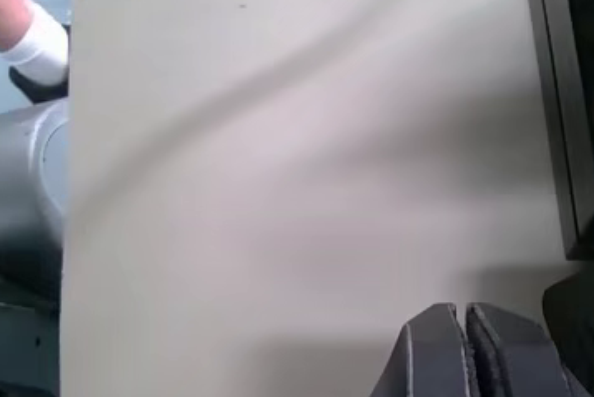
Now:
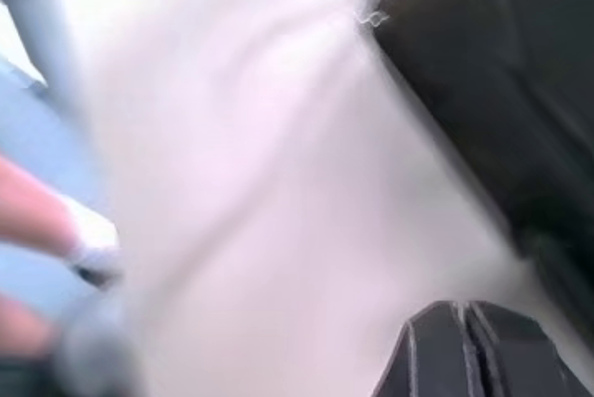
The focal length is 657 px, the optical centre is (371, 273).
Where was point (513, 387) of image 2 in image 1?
on the gripper
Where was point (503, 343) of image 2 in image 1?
on the gripper
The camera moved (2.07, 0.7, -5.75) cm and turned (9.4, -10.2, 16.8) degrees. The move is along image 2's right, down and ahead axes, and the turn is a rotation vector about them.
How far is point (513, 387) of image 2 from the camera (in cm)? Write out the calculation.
Same point in image 1: it moves with the camera, so can't triangulate
Depth: about 7.0 cm
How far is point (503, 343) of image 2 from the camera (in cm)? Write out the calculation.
Same point in image 1: it moves with the camera, so can't triangulate
Depth: about 7.6 cm
